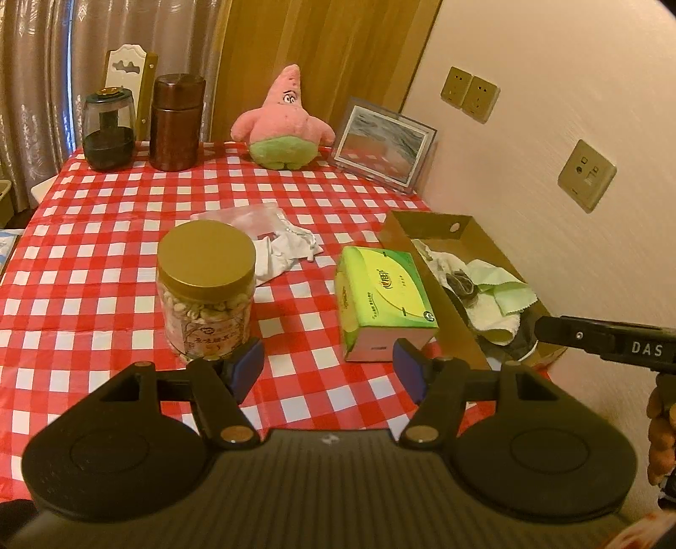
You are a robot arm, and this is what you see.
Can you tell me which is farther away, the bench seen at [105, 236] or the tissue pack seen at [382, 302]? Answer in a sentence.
That would be the bench.
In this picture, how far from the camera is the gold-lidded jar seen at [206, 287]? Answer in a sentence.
I'd estimate 0.240 m.
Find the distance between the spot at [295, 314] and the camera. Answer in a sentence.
I'd estimate 0.403 m.
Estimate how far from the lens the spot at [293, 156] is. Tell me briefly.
0.641 m or so.
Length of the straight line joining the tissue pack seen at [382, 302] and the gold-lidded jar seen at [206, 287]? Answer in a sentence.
They're about 0.186 m apart.
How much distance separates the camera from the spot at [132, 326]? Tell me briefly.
About 0.323 m from the camera.
